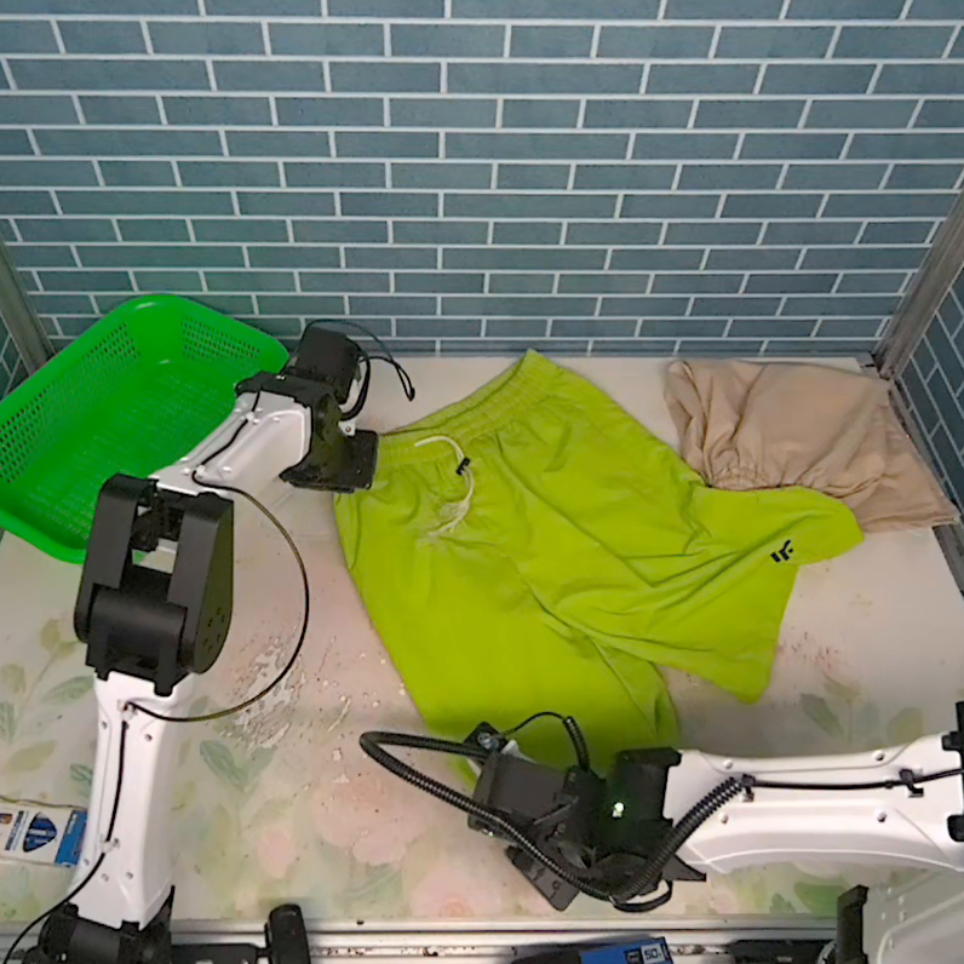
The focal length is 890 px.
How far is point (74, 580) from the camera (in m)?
1.02
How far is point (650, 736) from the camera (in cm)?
86.5
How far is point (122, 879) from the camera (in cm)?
64.3
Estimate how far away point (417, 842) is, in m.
0.84
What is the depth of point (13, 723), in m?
0.92
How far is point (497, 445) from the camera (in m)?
1.12
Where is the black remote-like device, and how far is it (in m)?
(285, 937), 0.746 m
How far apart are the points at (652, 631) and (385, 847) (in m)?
0.36
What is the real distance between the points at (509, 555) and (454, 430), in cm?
19.7
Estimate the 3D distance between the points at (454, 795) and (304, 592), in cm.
17.8
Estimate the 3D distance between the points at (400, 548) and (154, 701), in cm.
43.2
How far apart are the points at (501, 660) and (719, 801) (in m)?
0.42
